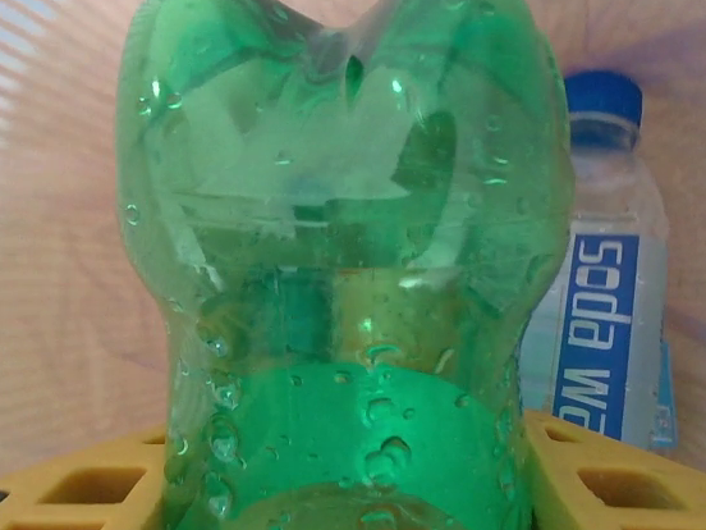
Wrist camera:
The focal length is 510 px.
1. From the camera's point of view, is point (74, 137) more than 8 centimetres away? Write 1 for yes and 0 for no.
1
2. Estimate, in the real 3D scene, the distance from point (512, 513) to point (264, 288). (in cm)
About 4.2 centimetres
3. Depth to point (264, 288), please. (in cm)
About 6.2 centimetres
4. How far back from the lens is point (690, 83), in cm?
About 14.5 centimetres
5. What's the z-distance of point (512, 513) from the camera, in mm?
About 63 millimetres
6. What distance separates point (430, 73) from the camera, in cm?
About 6.7 centimetres
